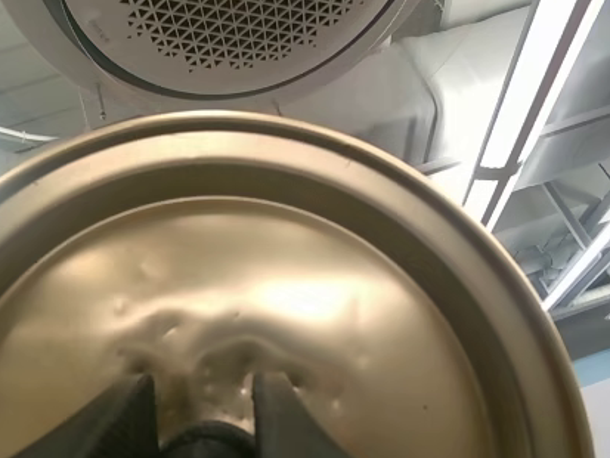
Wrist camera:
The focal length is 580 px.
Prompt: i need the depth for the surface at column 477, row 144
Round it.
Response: It's 190 cm away.

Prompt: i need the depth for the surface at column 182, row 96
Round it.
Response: It's 131 cm away.

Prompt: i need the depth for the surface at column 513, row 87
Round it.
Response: It's 160 cm away.

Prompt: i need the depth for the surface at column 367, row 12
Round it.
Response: It's 127 cm away.

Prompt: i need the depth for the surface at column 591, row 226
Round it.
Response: It's 292 cm away.

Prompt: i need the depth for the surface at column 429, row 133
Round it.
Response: It's 180 cm away.

